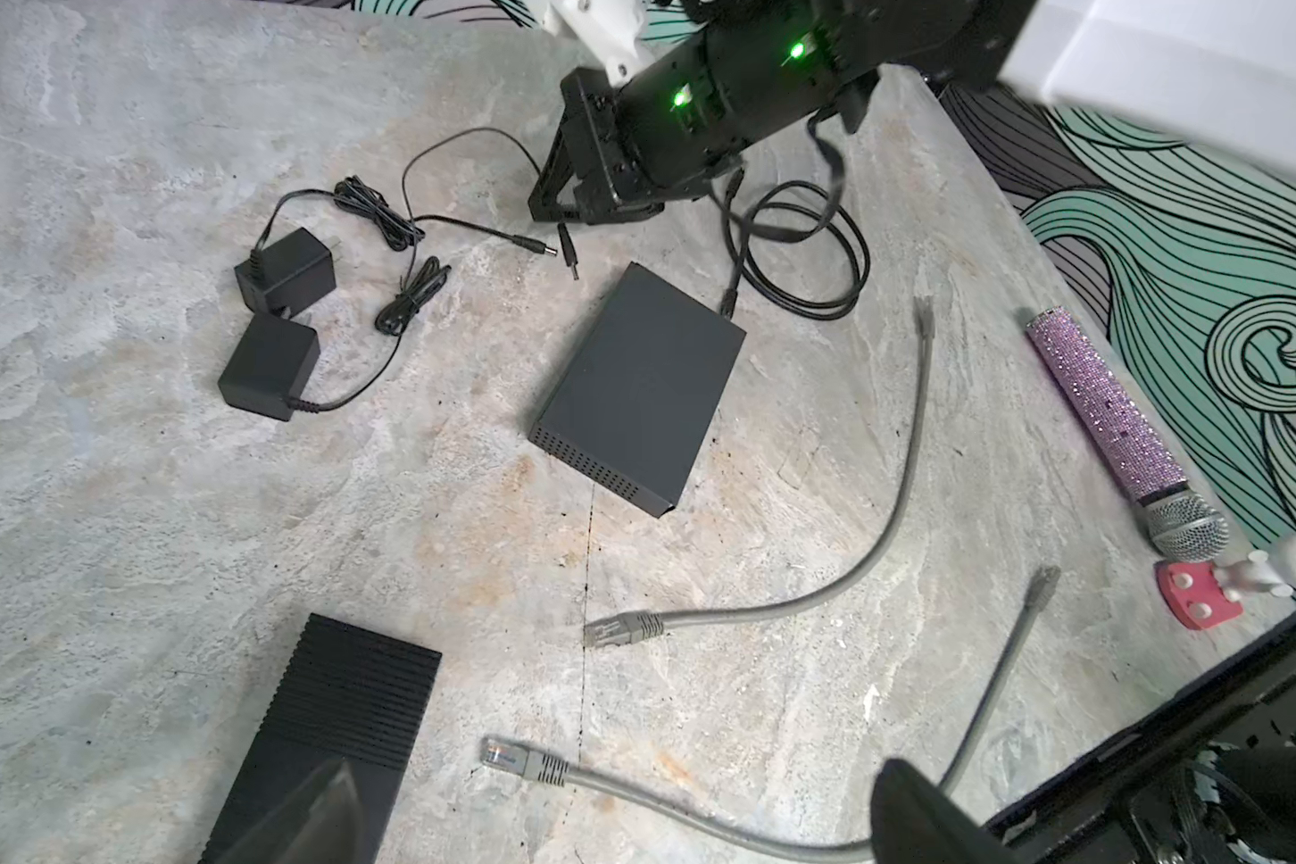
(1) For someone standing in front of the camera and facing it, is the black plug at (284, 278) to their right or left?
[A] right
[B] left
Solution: [A]
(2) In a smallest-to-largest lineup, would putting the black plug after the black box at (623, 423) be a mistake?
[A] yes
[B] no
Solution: [A]
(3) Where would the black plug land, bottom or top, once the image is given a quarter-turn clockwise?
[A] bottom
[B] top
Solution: [B]
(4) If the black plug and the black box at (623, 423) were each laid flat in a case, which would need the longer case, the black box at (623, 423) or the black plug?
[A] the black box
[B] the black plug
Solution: [A]
